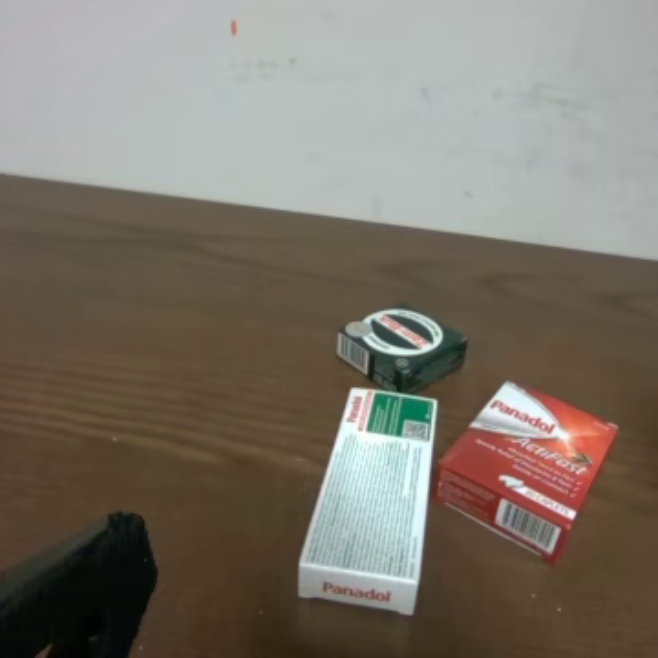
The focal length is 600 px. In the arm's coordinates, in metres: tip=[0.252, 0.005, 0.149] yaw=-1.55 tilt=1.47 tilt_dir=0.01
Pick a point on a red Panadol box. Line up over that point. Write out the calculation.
Red Panadol box: pixel (521, 463)
Going straight down, the gripper lands: below the image
Offset right in the image ≈ 0.071 m
Offset up in the image ≈ 0.158 m
Image right, in the arm's axes = (cos(yaw), sin(yaw)) = (cos(-1.55), sin(-1.55)) = (0.021, -1.000)
Image up, in the arm's axes = (-sin(yaw), cos(yaw)) = (1.000, 0.021)
Move = offset right × image right + offset up × image up = 0.071 × (0.021, -1.000) + 0.158 × (1.000, 0.021) = (0.159, -0.068) m
Target = tip + move = (0.252, 0.005) + (0.159, -0.068) = (0.411, -0.063) m
Length of the move = √(0.159² + (-0.068)²) = 0.173 m
Lined up before the move (within 0.02 m)? 0.173 ≥ 0.02, so no
